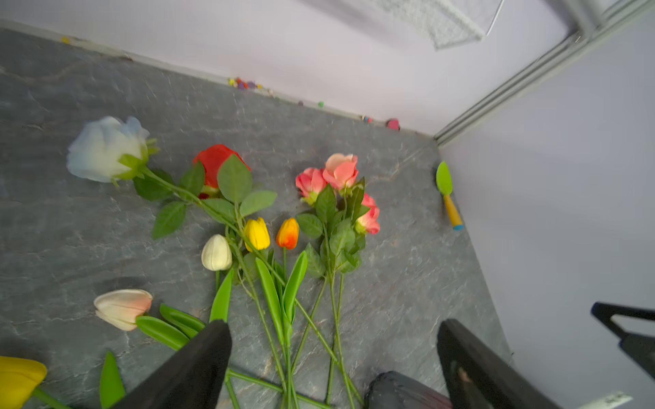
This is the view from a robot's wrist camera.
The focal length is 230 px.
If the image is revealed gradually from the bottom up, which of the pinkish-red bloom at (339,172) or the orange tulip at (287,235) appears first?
The orange tulip

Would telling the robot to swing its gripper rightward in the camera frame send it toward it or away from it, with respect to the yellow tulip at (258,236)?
Away from it

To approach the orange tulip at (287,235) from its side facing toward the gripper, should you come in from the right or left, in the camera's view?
Right

